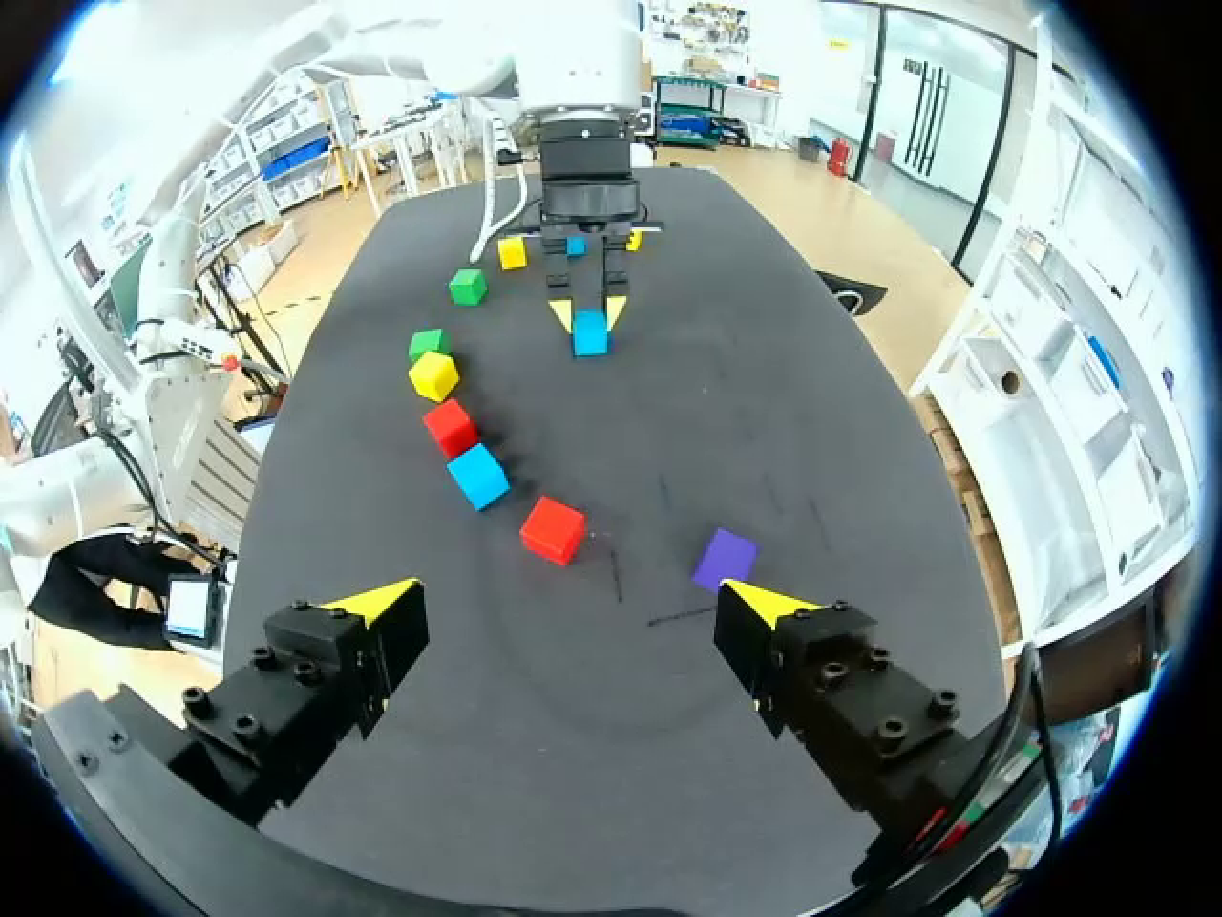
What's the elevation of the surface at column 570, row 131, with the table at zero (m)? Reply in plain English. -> Its height is 0.199 m.
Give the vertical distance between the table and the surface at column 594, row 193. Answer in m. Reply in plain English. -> Its height is 0.152 m.
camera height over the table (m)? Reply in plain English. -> It's 0.263 m up.
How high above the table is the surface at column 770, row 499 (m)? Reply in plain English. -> Its height is 0.000 m.
